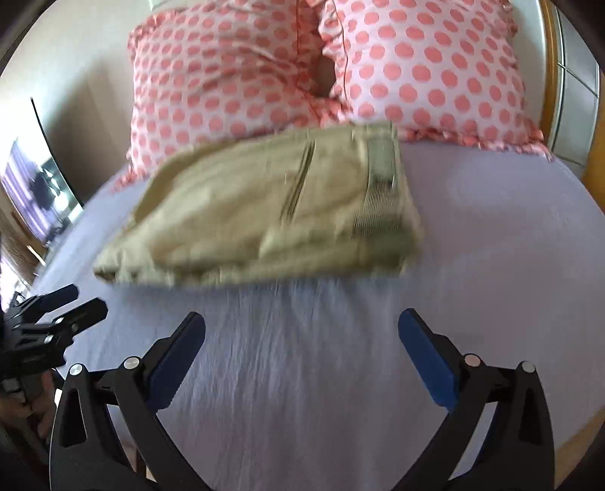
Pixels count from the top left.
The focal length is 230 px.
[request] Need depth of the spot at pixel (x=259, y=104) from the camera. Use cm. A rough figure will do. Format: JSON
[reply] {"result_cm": 34}
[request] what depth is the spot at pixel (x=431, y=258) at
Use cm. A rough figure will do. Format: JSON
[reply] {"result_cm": 15}
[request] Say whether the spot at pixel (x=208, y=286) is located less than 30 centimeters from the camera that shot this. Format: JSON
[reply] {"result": true}
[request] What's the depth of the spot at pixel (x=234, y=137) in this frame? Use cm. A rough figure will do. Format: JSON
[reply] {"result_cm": 36}
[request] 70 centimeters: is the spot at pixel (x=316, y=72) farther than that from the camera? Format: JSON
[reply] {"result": false}
